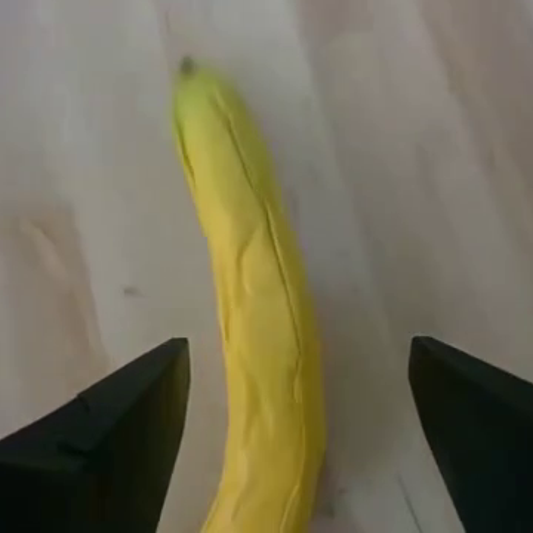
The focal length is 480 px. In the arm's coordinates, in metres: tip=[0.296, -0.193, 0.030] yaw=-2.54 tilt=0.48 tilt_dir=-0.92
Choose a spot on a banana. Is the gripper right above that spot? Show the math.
Banana: pixel (252, 317)
Going straight down, the gripper lands at: (300, 351)
Error right in the picture: about -0.012 m
Error up in the picture: about 0.008 m
Picture right, in the arm's axes = (cos(yaw), sin(yaw)) = (cos(-2.54), sin(-2.54)) = (-0.824, -0.566)
Picture up, in the arm's axes = (-sin(yaw), cos(yaw)) = (0.566, -0.824)
Move = error right * picture right + error up * picture up = -0.012 * (-0.824, -0.566) + 0.008 * (0.566, -0.824) = (0.014, 0.000) m
New position = tip + move = (0.296, -0.193) + (0.014, 0.000) = (0.310, -0.193) m
Length of the move = sqrt(0.014^2 + 0.000^2) = 0.014 m
Lined up (within 0.02 m)? 0.014 < 0.02, so yes
